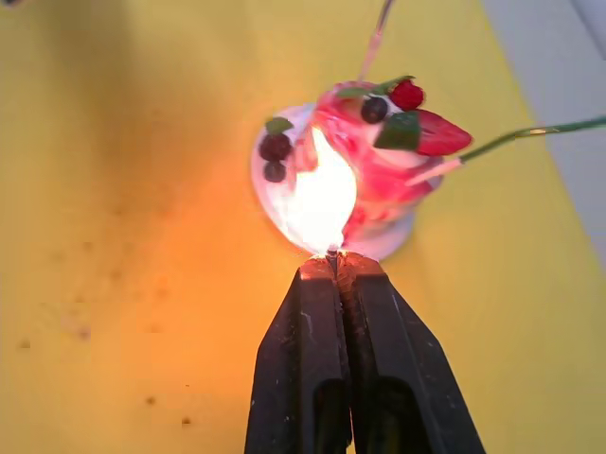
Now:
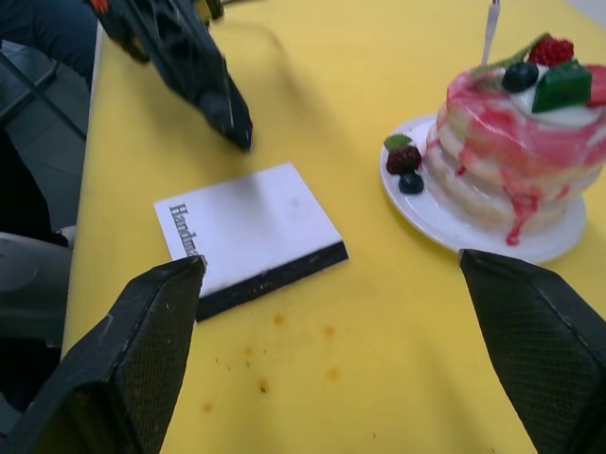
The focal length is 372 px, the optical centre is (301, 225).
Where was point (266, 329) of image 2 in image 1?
[102, 282]
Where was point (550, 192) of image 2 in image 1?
[373, 214]
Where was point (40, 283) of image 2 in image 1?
out of view
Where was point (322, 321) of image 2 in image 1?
[157, 282]
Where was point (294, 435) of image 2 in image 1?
[105, 376]
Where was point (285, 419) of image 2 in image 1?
[101, 362]
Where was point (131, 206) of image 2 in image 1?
out of view
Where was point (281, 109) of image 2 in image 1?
[176, 57]
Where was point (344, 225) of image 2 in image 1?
[204, 196]
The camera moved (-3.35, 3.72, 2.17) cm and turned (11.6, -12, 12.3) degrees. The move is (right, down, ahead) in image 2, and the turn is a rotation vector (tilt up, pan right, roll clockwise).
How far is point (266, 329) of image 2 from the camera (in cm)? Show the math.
In image 1: (102, 282)
Lens distortion: small
Corrected for the turn = (102, 282) rotated by (-11.6, 12, -12.3) degrees = (208, 387)
Parallax in x = 208 - 266 = -58 px
Pixels from centre = 208 - 301 = -93 px
Depth = (focal length * move right - pixels from centre * move ahead) / parallax = (372 * (-3.35) - (-93) * 2.17) / (-58) = (-1246.2 - (-201.81)) / (-58) = -1044.39 / (-58) = 18.0 cm
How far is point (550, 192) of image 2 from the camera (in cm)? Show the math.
In image 1: (373, 214)
Lens distortion: small
Corrected for the turn = (373, 214) rotated by (-11.6, 12, -12.3) degrees = (463, 266)
Parallax in x = 463 - 550 = -87 px
Pixels from centre = 463 - 301 = 162 px
Depth = (focal length * move right - pixels from centre * move ahead) / parallax = (372 * (-3.35) - 162 * 2.17) / (-87) = (-1246.2 - 351.54) / (-87) = -1597.74 / (-87) = 18.4 cm
